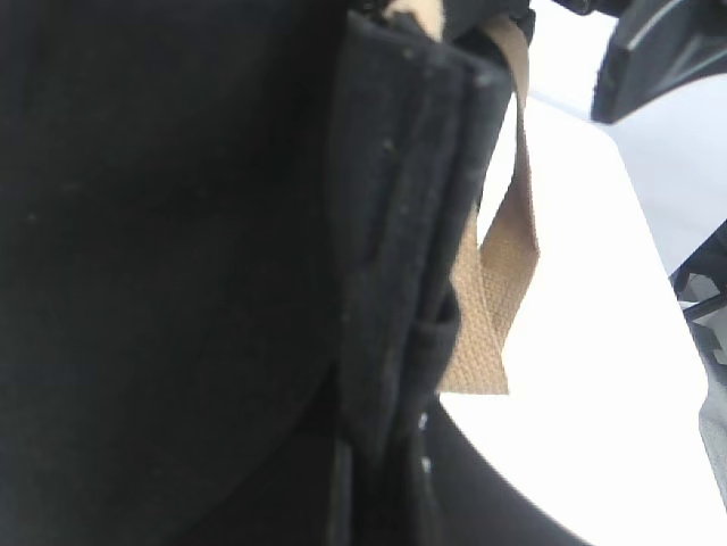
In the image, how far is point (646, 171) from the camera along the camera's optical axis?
48.3cm

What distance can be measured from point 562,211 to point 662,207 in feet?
0.81

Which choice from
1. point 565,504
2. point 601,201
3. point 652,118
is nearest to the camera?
point 565,504

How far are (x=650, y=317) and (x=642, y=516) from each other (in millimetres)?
114

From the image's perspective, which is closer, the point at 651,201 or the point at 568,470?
the point at 568,470

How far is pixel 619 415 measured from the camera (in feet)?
0.74

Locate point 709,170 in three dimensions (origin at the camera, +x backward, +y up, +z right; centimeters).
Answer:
(-47.4, 7.3, 28.8)

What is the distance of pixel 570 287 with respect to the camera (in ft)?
0.89

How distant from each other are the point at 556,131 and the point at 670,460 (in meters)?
0.23

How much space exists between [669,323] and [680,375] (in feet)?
0.11

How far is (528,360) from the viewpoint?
0.22m

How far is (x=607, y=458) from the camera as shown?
0.679ft

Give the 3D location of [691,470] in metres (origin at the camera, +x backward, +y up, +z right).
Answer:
(-0.223, -0.084, 0.128)

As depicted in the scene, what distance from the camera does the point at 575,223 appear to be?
31.3 centimetres

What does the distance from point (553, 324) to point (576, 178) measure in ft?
0.46

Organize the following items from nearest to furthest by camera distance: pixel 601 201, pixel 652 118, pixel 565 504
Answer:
pixel 565 504, pixel 601 201, pixel 652 118

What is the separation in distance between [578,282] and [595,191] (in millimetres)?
98

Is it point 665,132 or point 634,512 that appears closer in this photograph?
point 634,512

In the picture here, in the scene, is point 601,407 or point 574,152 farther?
point 574,152

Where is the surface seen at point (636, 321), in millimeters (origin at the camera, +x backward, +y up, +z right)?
(-275, -31, 132)

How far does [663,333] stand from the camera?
10.91 inches

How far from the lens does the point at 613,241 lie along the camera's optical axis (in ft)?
1.04

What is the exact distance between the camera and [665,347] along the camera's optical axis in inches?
10.63
